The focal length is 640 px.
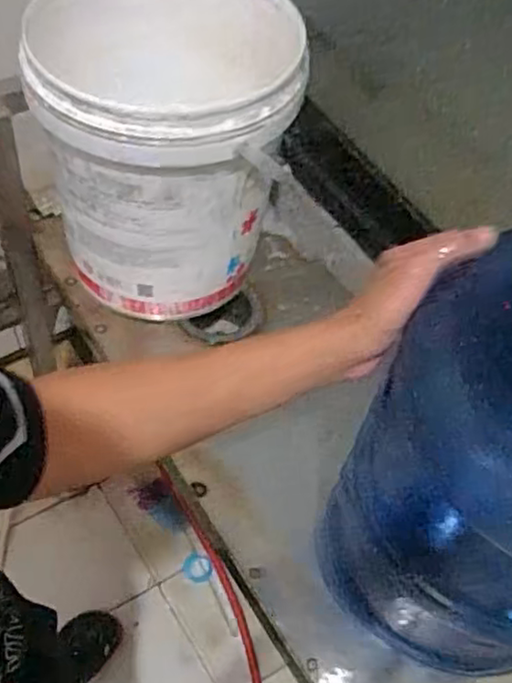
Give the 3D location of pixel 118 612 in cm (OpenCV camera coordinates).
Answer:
(-30.7, 60.5, 132.7)

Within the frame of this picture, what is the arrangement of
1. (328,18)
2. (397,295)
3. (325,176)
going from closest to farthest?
1. (397,295)
2. (328,18)
3. (325,176)

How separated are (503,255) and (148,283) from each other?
0.466m

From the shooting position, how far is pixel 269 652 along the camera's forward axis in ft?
4.384

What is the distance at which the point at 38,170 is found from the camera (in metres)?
1.334

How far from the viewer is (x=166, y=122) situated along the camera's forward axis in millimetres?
674

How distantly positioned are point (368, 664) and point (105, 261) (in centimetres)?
58.4

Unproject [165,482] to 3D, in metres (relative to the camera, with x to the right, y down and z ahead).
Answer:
(-0.215, 0.336, 1.473)

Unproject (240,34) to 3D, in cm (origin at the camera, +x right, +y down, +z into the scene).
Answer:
(-2.6, -36.0, 86.7)

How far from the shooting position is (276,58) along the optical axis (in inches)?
34.26

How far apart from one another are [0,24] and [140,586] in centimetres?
109.3

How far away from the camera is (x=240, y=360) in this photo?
1.438 feet

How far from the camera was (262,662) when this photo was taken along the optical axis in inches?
52.50

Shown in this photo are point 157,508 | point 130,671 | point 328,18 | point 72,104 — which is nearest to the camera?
point 72,104

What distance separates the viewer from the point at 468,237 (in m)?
0.462

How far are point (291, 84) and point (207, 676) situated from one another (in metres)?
1.120

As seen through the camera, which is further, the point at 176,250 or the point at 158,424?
the point at 176,250

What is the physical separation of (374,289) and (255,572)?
1.292ft

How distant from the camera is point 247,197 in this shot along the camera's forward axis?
81.4cm

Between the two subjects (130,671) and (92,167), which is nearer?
(92,167)

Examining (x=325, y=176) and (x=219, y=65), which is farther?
(x=325, y=176)

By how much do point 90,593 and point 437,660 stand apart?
96.5cm

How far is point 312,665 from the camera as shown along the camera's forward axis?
65.0cm
